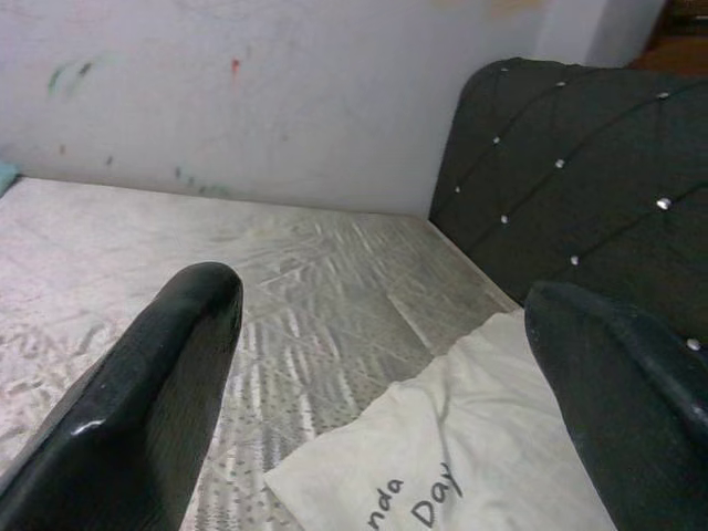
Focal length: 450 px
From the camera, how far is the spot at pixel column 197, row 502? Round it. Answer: 50 cm
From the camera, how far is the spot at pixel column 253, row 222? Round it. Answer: 125 cm
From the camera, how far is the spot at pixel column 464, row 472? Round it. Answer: 43 cm
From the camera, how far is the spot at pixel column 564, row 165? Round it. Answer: 99 cm
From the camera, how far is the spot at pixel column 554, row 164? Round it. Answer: 102 cm
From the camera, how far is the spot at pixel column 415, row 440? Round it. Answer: 46 cm
